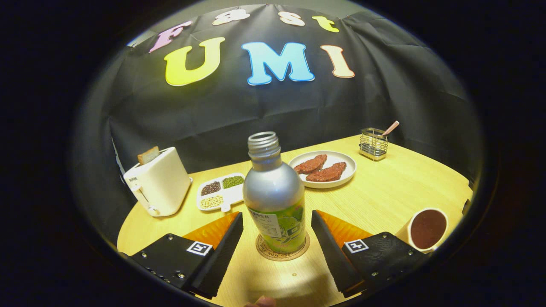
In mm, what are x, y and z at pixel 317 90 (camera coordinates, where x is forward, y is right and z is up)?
(602, 201, 394)

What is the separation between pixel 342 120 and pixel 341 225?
0.745 meters

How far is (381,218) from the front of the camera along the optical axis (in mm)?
185

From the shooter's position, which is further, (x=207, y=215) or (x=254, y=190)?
(x=207, y=215)

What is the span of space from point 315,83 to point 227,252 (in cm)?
76.2

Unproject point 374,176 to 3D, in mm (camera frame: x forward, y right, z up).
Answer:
(314, 269, -54)

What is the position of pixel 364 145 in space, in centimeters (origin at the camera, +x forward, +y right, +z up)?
(46.4, 33.7, 6.0)

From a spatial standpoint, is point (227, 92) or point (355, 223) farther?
point (227, 92)

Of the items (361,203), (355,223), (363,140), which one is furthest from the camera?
(363,140)

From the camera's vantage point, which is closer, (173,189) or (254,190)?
(254,190)

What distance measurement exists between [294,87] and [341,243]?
674mm

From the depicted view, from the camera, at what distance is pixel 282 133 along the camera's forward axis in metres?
0.629

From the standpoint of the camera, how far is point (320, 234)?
108mm

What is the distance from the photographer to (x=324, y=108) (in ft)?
2.116

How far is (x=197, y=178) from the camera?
0.457 m

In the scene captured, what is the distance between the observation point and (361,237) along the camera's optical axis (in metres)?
0.077

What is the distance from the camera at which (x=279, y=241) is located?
0.134 m

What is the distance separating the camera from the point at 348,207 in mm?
241

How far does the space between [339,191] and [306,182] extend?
0.268 ft

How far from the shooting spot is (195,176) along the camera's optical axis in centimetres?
47.9

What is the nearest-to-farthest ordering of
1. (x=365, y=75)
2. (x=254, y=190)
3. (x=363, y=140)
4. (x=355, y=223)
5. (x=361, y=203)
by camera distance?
(x=254, y=190) → (x=355, y=223) → (x=361, y=203) → (x=363, y=140) → (x=365, y=75)

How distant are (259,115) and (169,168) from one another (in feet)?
1.402

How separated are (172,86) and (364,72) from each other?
109.4cm
